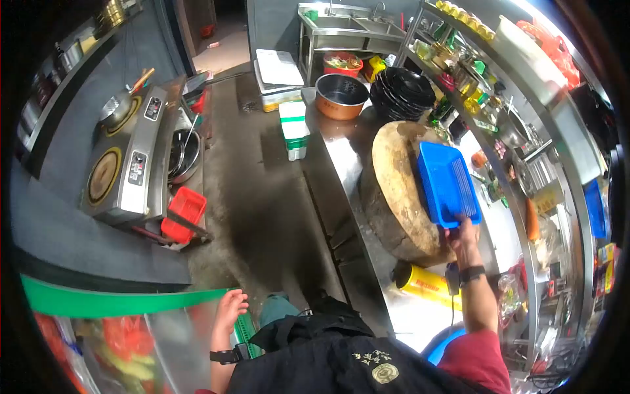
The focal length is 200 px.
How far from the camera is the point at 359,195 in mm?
710

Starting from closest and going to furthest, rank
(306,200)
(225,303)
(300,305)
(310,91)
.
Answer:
(225,303), (310,91), (300,305), (306,200)

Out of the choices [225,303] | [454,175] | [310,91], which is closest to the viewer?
[225,303]

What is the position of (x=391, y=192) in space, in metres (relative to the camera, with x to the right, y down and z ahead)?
(0.203, -0.015, 0.538)

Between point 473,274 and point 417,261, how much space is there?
215 mm

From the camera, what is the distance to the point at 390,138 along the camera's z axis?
61.7 centimetres

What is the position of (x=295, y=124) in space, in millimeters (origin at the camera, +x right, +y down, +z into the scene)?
(-180, -562, 1476)

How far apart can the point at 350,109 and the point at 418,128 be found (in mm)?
294

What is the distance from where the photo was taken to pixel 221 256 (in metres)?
1.374

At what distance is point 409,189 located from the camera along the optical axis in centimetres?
55.5

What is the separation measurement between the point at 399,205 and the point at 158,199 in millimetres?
892

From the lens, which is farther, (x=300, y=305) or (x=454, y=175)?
(x=300, y=305)

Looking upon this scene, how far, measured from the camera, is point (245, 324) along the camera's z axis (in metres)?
0.967

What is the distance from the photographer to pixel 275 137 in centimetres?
174.2

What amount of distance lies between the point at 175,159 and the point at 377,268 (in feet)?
4.906

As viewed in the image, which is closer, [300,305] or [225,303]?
[225,303]

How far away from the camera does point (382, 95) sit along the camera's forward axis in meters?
0.737

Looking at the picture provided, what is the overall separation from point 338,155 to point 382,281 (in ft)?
1.609

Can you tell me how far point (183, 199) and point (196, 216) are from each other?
0.538 feet

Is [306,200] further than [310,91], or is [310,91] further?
[306,200]

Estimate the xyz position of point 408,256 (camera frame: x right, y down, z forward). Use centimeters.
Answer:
(27.6, 17.8, 55.5)

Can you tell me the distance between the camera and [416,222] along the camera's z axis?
1.693 feet

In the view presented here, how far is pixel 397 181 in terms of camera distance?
558mm
